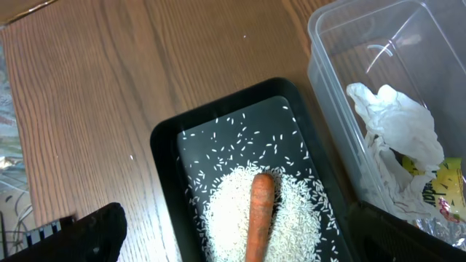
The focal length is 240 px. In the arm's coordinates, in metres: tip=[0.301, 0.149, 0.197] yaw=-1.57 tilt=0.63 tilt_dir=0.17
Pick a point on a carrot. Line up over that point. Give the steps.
Carrot: at (263, 193)
Where the gripper would land: (253, 186)
Gap right in the image ≈ 0.012 m
Gap up in the image ≈ -0.008 m
Image right, in the arm's axes = (cos(yaw), sin(yaw)) = (cos(-1.57), sin(-1.57)) = (0.001, -1.000)
Image up, in the arm's axes = (-sin(yaw), cos(yaw)) = (1.000, 0.001)
Move = gap right × image right + gap up × image up = 0.012 × (0.001, -1.000) + (-0.008) × (1.000, 0.001) = (-0.008, -0.012) m
Goal = tip + move = (0.301, 0.149) + (-0.008, -0.012) = (0.293, 0.137) m
Distance to move = √((-0.008)² + (-0.012)²) = 0.014 m
Lined up already (within 0.02 m)? 0.014 < 0.02, so yes
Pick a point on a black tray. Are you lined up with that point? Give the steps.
Black tray: at (259, 101)
Where the gripper would land: (253, 186)
Gap right in the image ≈ 0.008 m
Gap up in the image ≈ 0.108 m
Image right, in the arm's axes = (cos(yaw), sin(yaw)) = (cos(-1.57), sin(-1.57)) = (0.001, -1.000)
Image up, in the arm's axes = (-sin(yaw), cos(yaw)) = (1.000, 0.001)
Move = gap right × image right + gap up × image up = 0.008 × (0.001, -1.000) + 0.108 × (1.000, 0.001) = (0.108, -0.008) m
Goal = tip + move = (0.301, 0.149) + (0.108, -0.008) = (0.409, 0.141) m
Distance to move = √(0.108² + (-0.008)²) = 0.108 m
Lined up (within 0.02 m)? 0.108 ≥ 0.02, so no
